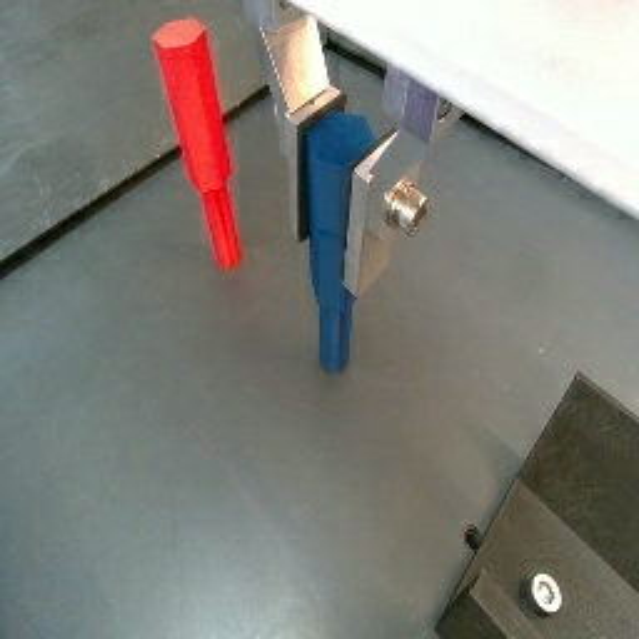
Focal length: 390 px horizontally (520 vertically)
farther from lens, the dark floor at (200, 450) or pixel (158, 91): pixel (158, 91)
line length the dark floor at (200, 450) to pixel (450, 428): 11.7 cm
direct distance the red peg at (200, 141)–pixel (425, 328): 13.5 cm
nearest to cam (pixel (61, 617)|the red peg at (200, 141)): pixel (61, 617)
pixel (133, 183) range from camera: 28.5 cm
measured depth of pixel (425, 328): 21.1 cm
